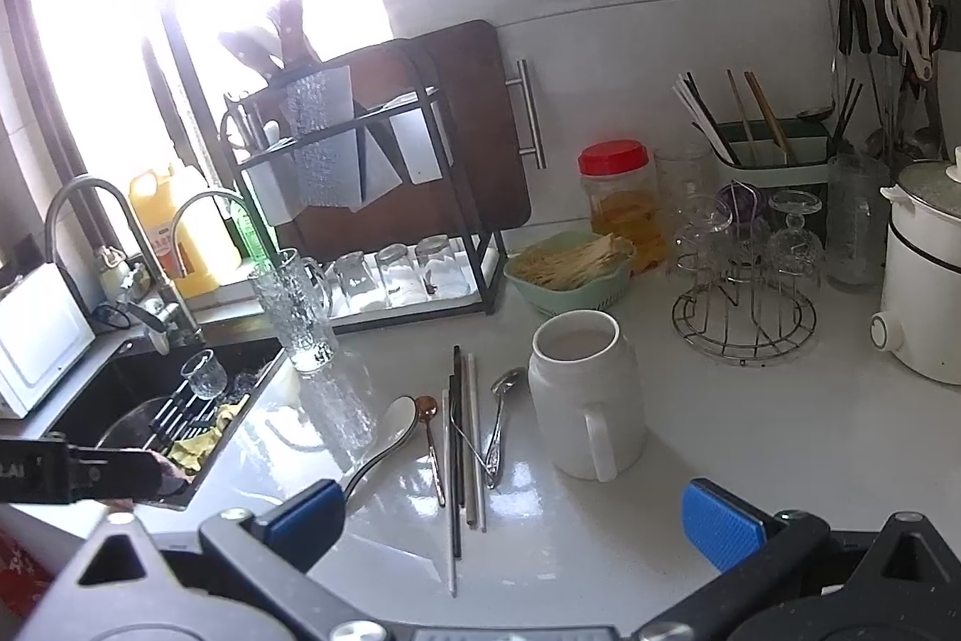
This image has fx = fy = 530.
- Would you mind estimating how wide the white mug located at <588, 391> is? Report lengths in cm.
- About 8.5 cm across.
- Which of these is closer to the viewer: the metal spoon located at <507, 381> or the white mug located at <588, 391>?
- Should be the white mug.
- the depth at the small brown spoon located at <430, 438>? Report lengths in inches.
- I'd say 20.4 in.
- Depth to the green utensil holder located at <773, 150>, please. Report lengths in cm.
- The depth is 56.5 cm.
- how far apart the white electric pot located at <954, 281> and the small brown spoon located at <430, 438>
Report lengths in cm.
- Roughly 52.0 cm.
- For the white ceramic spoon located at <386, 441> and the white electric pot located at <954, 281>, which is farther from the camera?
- The white ceramic spoon, by depth.
